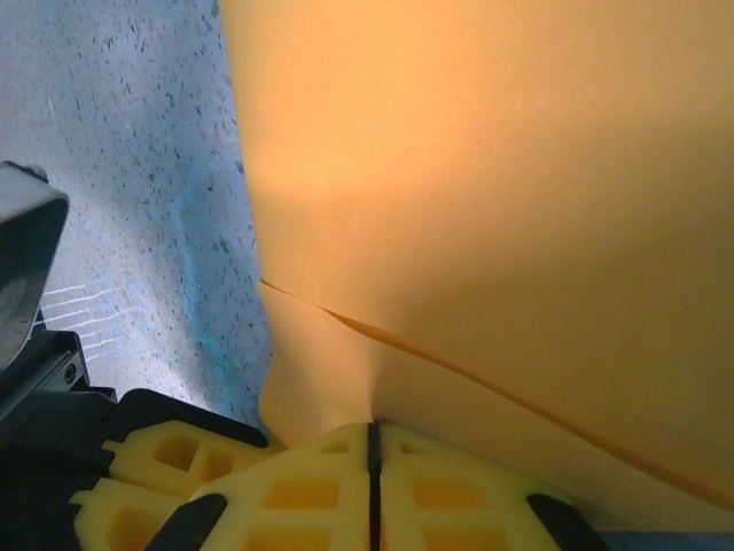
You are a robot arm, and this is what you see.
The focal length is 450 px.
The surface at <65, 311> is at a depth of thirty-nine centimetres.
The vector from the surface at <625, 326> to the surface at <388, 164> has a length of four centimetres.
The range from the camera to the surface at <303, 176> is nine centimetres.
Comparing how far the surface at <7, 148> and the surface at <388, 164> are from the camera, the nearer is the surface at <388, 164>.
